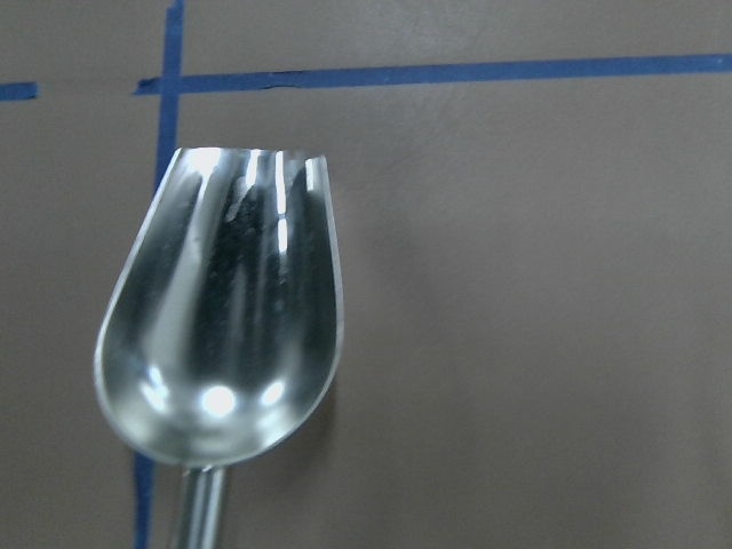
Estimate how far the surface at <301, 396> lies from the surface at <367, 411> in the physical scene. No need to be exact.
It comes to 0.04 metres.
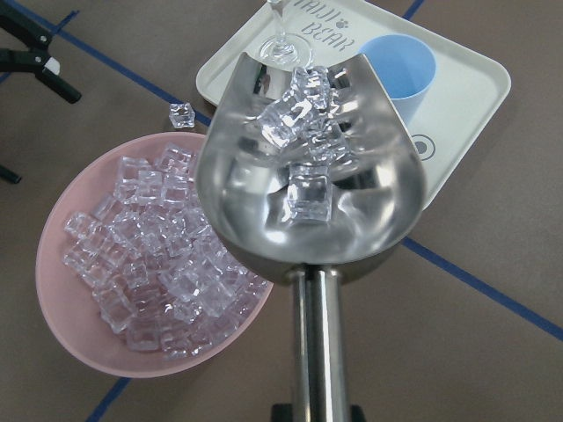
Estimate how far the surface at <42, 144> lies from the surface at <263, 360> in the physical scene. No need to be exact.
It comes to 0.36 metres.
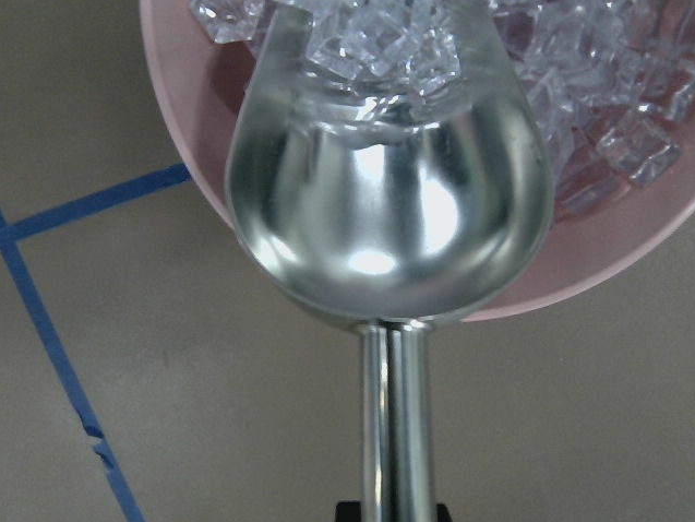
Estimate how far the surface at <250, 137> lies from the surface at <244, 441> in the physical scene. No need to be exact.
It comes to 0.20 metres.
